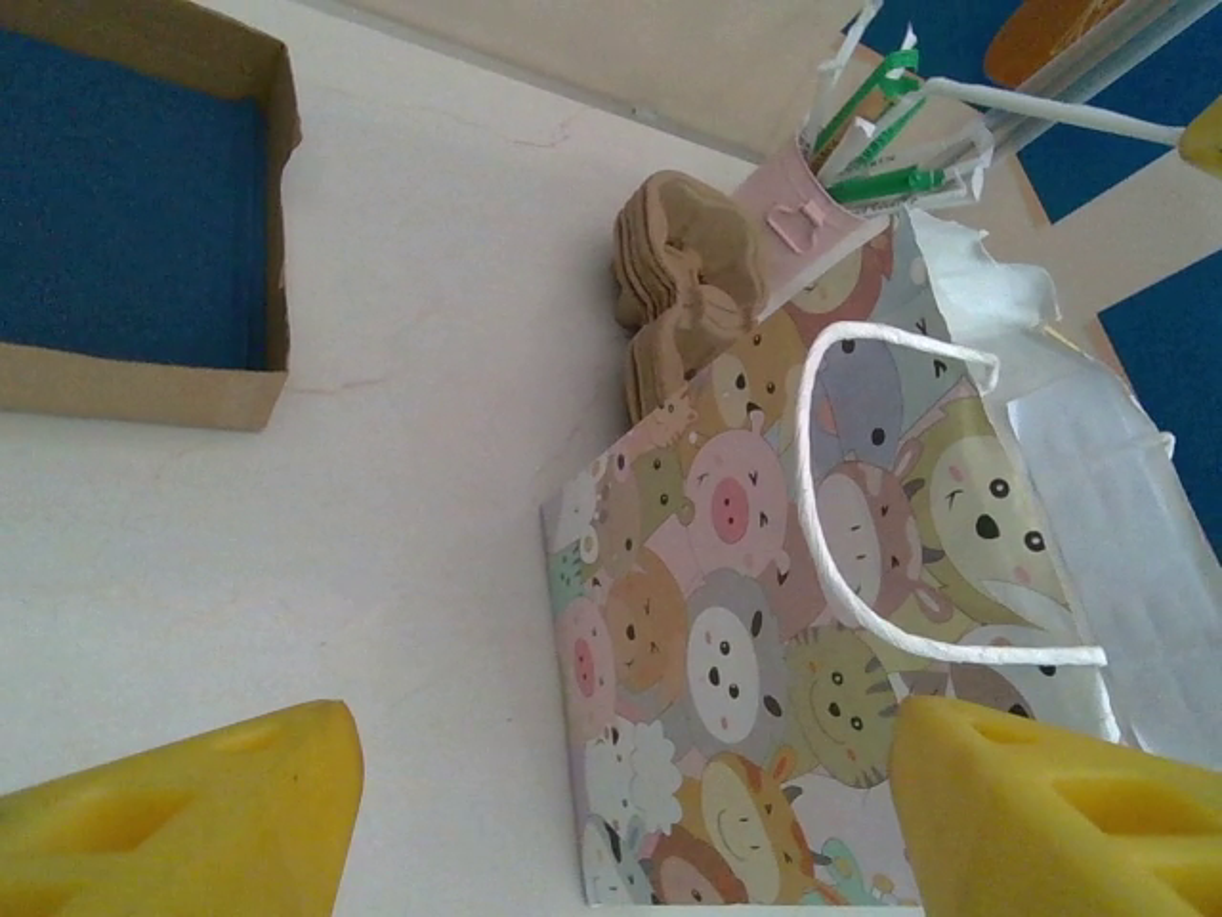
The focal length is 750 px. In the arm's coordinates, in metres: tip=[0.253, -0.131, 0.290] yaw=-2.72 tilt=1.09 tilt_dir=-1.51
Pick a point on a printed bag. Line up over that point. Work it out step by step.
Printed bag: at (732, 702)
Going straight down, the gripper lands at: (229, 846)
Gap right in the picture: about 0.143 m
Gap up in the picture: about 0.047 m
Picture right, in the arm's axes = (cos(yaw), sin(yaw)) = (cos(-2.72), sin(-2.72)) = (-0.912, -0.409)
Picture up, in the arm's axes = (-sin(yaw), cos(yaw)) = (0.409, -0.912)
Move = gap right * picture right + gap up * picture up = 0.143 * (-0.912, -0.409) + 0.047 * (0.409, -0.912) = (-0.111, -0.101) m
Goal = tip + move = (0.253, -0.131) + (-0.111, -0.101) = (0.142, -0.232) m
Length of the move = sqrt((-0.111)^2 + (-0.101)^2) = 0.150 m
Lined up to begin with (within 0.02 m)? 0.150 >= 0.02, so no
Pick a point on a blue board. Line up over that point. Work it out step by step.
Blue board: at (134, 176)
Going straight down, the gripper lands at: (229, 846)
Gap right in the picture: about -0.118 m
Gap up in the picture: about 0.295 m
Picture right, in the arm's axes = (cos(yaw), sin(yaw)) = (cos(-2.72), sin(-2.72)) = (-0.912, -0.409)
Picture up, in the arm's axes = (-sin(yaw), cos(yaw)) = (0.409, -0.912)
Move = gap right * picture right + gap up * picture up = -0.118 * (-0.912, -0.409) + 0.295 * (0.409, -0.912) = (0.228, -0.221) m
Goal = tip + move = (0.253, -0.131) + (0.228, -0.221) = (0.481, -0.352) m
Length of the move = sqrt(0.228^2 + (-0.221)^2) = 0.318 m
Lined up to begin with (within 0.02 m)? 0.318 >= 0.02, so no
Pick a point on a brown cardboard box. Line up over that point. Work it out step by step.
Brown cardboard box: at (167, 39)
Going straight down, the gripper lands at: (229, 846)
Gap right in the picture: about -0.125 m
Gap up in the picture: about 0.365 m
Picture right, in the arm's axes = (cos(yaw), sin(yaw)) = (cos(-2.72), sin(-2.72)) = (-0.912, -0.409)
Picture up, in the arm's axes = (-sin(yaw), cos(yaw)) = (0.409, -0.912)
Move = gap right * picture right + gap up * picture up = -0.125 * (-0.912, -0.409) + 0.365 * (0.409, -0.912) = (0.263, -0.282) m
Goal = tip + move = (0.253, -0.131) + (0.263, -0.282) = (0.516, -0.413) m
Length of the move = sqrt(0.263^2 + (-0.282)^2) = 0.386 m
Lined up to begin with (within 0.02 m)? 0.386 >= 0.02, so no
